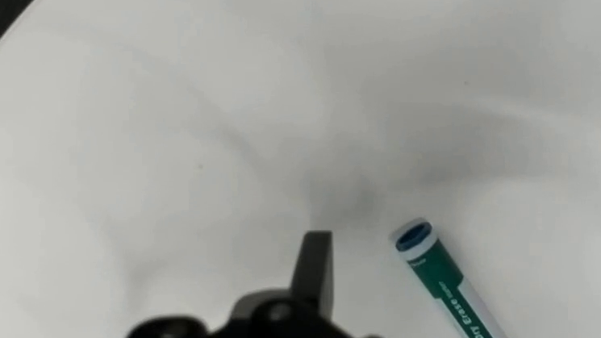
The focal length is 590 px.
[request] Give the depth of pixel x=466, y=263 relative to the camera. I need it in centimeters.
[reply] about 29.0 cm
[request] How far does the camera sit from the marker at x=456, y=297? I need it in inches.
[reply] about 11.2 in
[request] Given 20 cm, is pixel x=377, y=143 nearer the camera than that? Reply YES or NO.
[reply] NO
